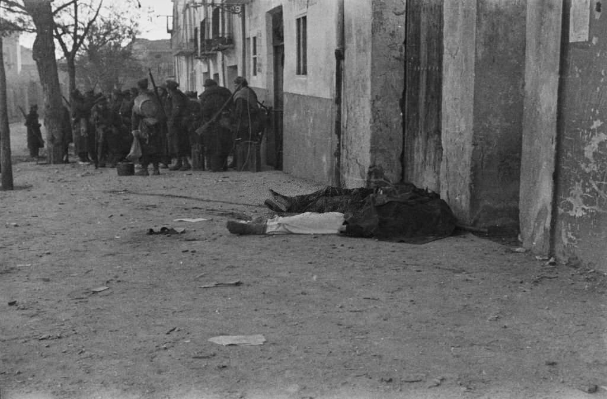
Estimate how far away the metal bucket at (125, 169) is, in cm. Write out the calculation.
Edge pixels: (116, 169), (134, 169)
Actual span: about 32.7 cm
Span in the image = 134 - 116 = 18 px
Focal length: about 820 px
Distance from the camera = focal length * actual span / span in the image = 820 * 32.7 / 18 = 1489.7 cm
